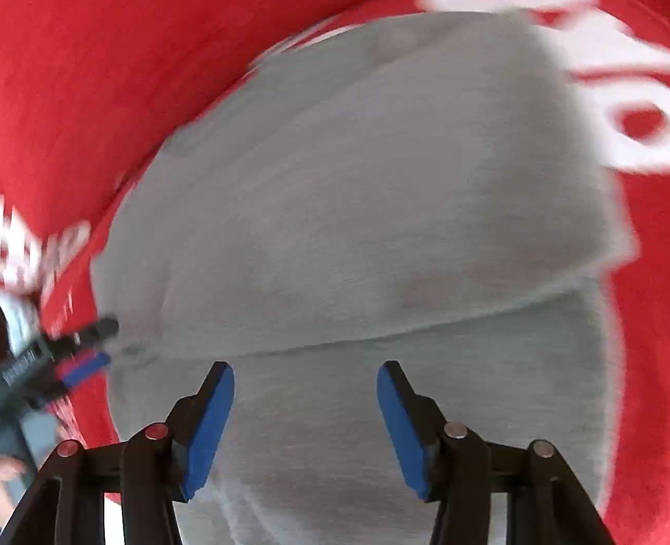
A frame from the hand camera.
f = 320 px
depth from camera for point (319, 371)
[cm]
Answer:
about 16.2 cm
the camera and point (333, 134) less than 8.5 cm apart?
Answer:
no
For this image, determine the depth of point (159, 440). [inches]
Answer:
about 2.5 in
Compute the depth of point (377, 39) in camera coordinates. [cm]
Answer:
about 17.6 cm
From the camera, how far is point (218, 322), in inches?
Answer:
about 7.6 in
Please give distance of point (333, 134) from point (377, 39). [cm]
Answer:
about 8.6 cm
